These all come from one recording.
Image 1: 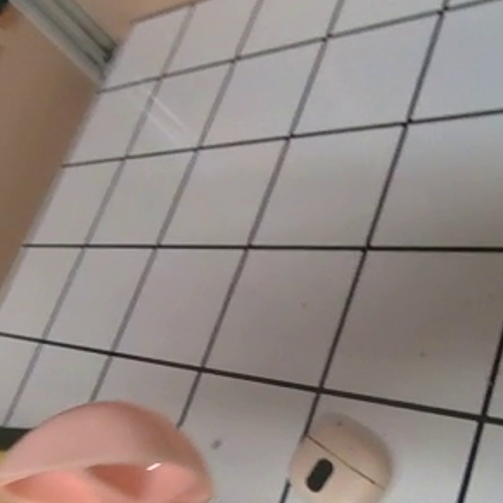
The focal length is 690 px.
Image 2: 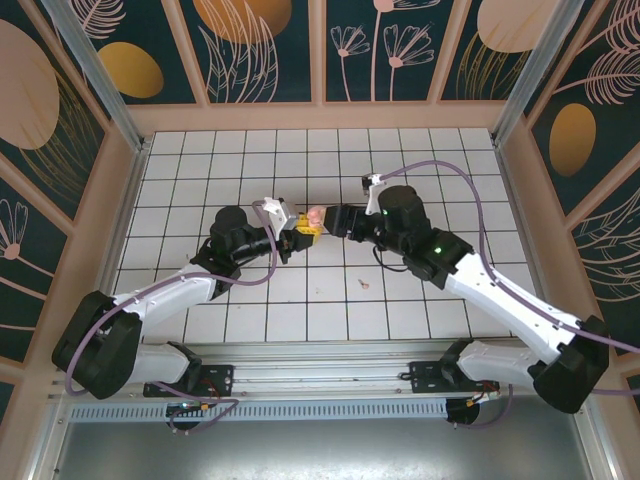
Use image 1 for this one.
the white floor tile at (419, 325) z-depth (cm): 39.8
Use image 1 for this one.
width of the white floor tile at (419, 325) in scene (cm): 9.1
